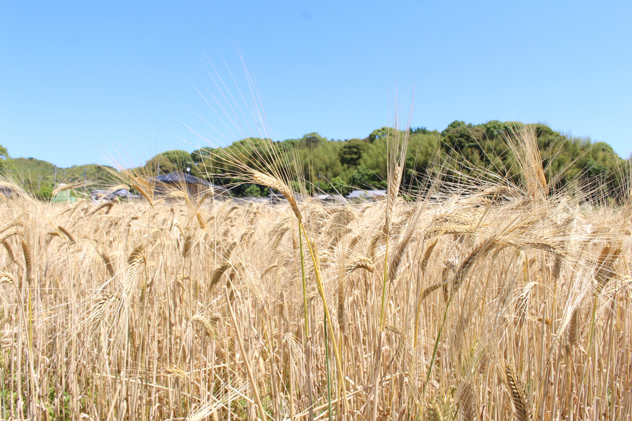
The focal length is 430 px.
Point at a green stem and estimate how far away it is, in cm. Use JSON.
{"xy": [329, 323], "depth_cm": 50.3}
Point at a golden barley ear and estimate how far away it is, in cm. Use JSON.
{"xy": [280, 188], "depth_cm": 52.0}
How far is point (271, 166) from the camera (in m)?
0.545
